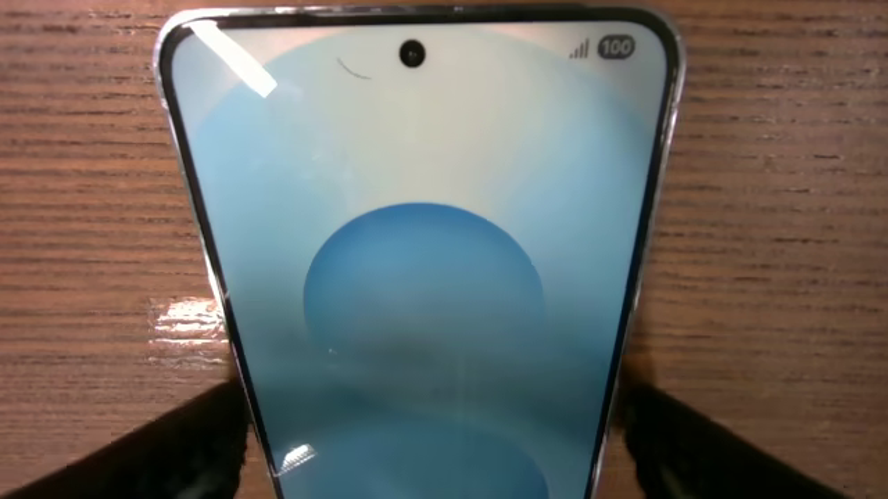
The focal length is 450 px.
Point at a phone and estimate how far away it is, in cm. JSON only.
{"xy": [423, 144], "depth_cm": 6.5}
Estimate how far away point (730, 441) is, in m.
0.069
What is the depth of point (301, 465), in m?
0.096
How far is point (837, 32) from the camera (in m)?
0.067
